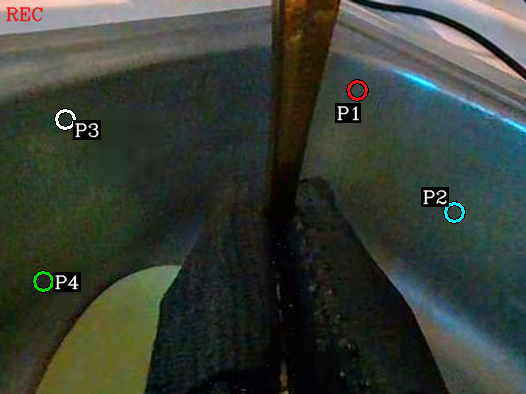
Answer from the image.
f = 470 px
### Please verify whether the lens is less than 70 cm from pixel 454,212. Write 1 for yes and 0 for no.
1

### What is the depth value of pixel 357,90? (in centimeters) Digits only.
32.2

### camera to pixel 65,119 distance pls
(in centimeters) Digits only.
19.9

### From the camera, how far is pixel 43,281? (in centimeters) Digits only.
23.2

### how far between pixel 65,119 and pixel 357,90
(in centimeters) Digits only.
19.9

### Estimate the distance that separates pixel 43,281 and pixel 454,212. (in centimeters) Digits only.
26.1

